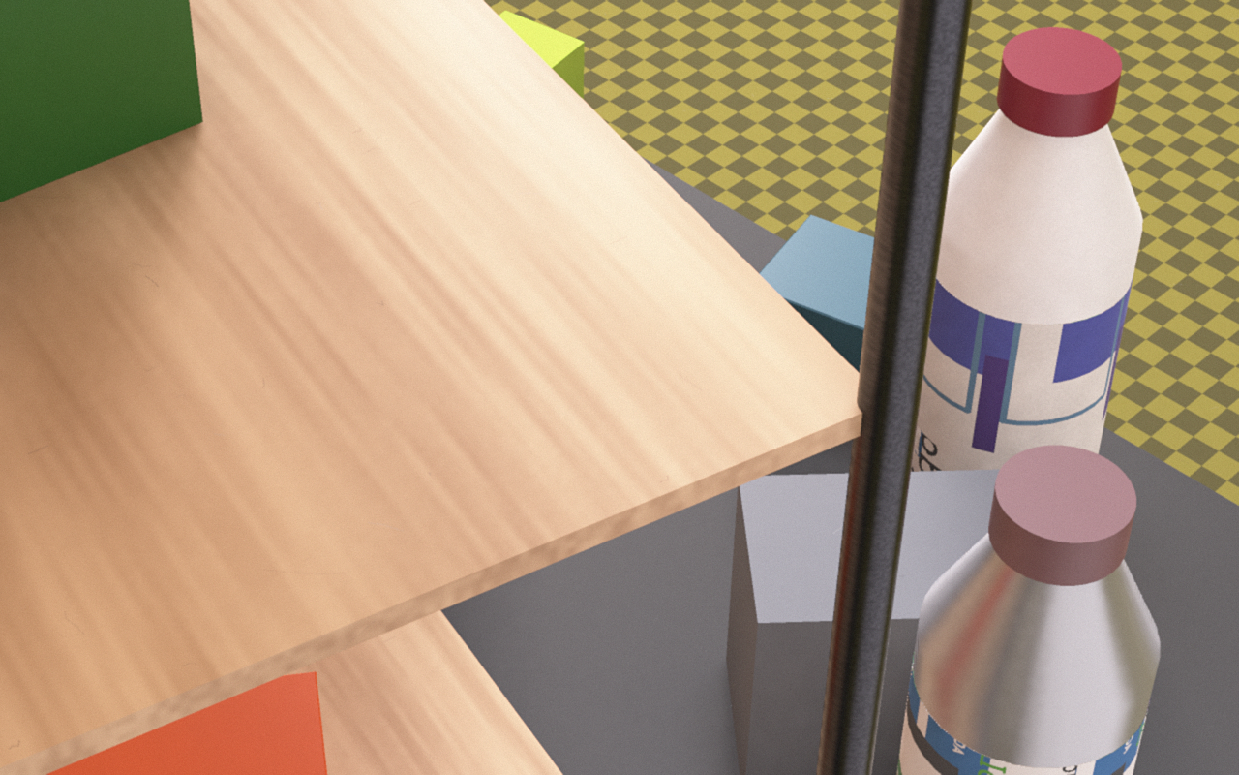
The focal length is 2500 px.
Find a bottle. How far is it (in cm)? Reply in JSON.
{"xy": [1037, 633], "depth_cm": 53.7}
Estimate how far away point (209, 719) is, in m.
0.580
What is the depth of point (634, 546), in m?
0.721
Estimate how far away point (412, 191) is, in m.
0.478
